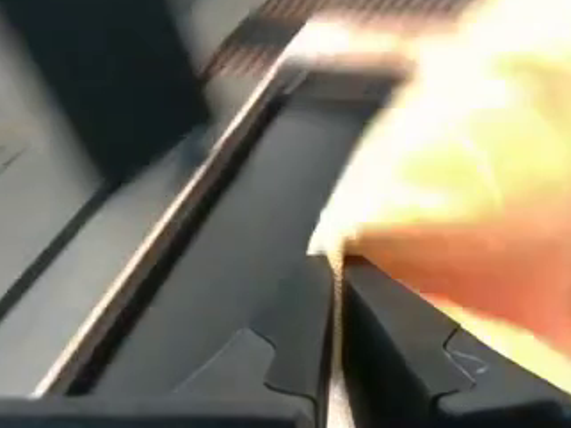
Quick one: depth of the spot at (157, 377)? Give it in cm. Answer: 51.8
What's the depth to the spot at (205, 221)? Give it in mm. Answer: 639
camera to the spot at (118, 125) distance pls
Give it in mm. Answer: 1926
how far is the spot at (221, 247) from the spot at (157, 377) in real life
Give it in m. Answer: 0.147
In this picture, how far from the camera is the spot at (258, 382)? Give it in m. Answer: 0.062
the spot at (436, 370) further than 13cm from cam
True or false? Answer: False.
